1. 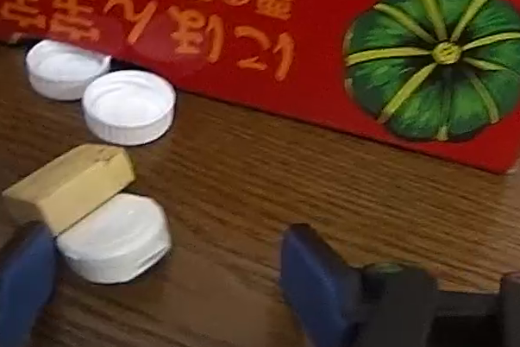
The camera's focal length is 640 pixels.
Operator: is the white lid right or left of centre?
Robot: left
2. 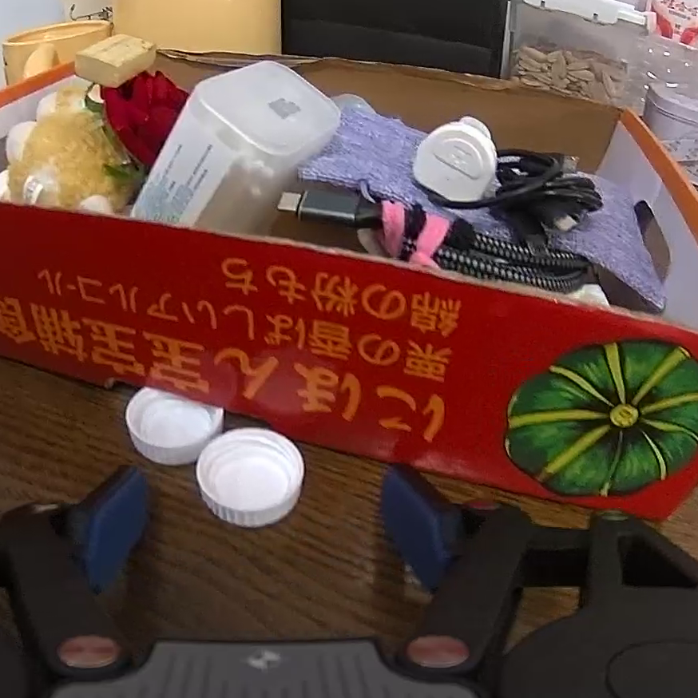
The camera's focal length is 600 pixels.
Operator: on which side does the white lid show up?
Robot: right
